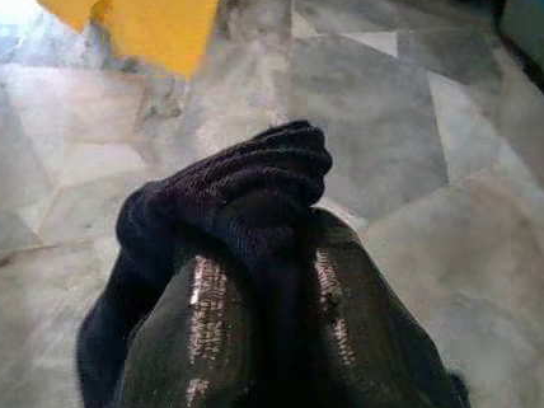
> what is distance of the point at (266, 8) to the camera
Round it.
Depth: 1.25 metres.
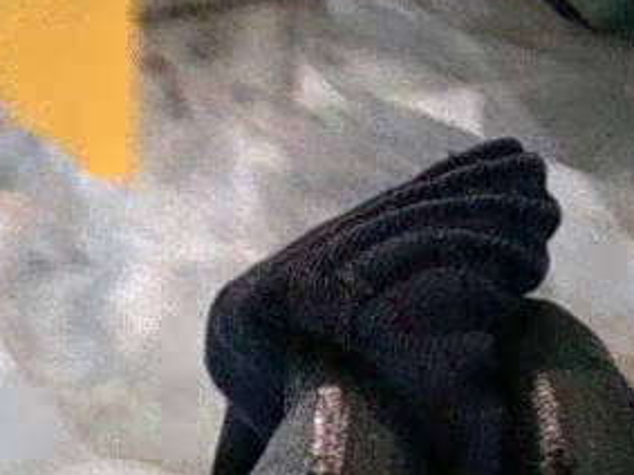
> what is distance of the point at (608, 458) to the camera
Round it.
Depth: 0.06 metres.
